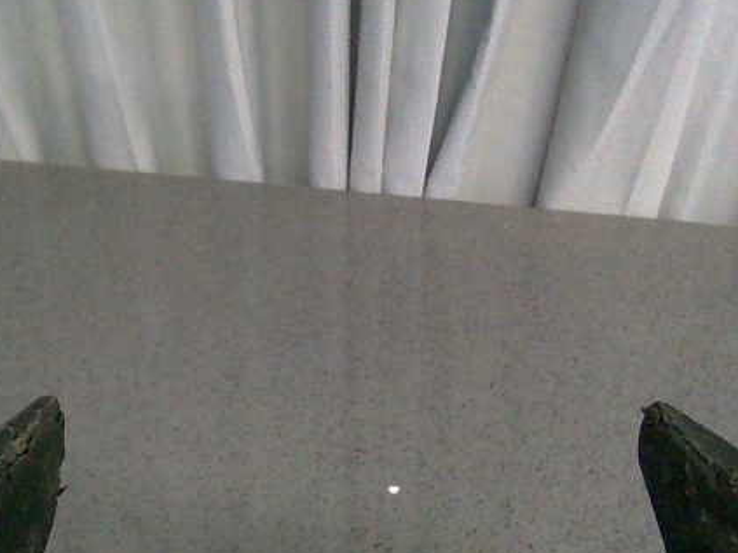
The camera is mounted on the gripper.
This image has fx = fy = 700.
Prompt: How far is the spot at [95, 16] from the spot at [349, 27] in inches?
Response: 9.7 inches

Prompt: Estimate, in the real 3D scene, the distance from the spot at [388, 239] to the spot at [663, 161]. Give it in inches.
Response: 9.3 inches

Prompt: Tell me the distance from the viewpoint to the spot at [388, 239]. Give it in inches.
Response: 24.2 inches

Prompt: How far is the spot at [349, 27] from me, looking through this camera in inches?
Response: 23.2 inches

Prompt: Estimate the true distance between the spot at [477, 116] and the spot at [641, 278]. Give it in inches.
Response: 7.4 inches

